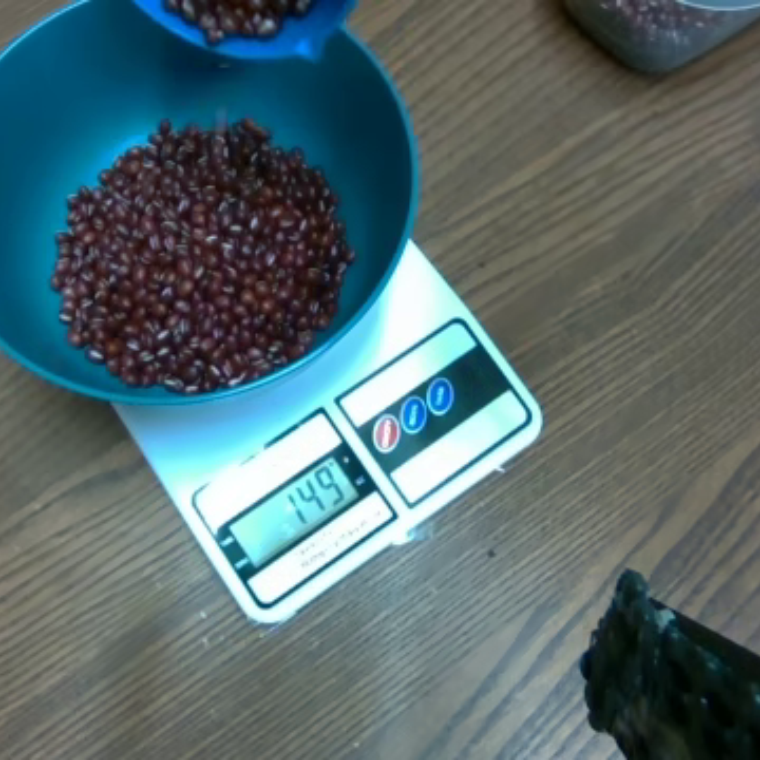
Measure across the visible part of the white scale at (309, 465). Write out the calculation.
Real span: about 15.2 cm
Opposite edges: (187, 521), (482, 332)
Span in the image = sqrt((482 - 187)^2 + (521 - 332)^2) = 350 px
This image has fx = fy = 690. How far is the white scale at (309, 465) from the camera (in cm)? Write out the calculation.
Distance from the camera = focal length * real span / span in the image = 690 * 15.2 / 350 = 30.0 cm
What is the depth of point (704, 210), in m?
0.339
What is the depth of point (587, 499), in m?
0.301
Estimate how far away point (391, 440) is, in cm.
29.3
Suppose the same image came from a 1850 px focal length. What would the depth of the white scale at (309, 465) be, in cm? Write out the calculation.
Distance from the camera = focal length * real span / span in the image = 1850 * 15.2 / 350 = 80.3 cm
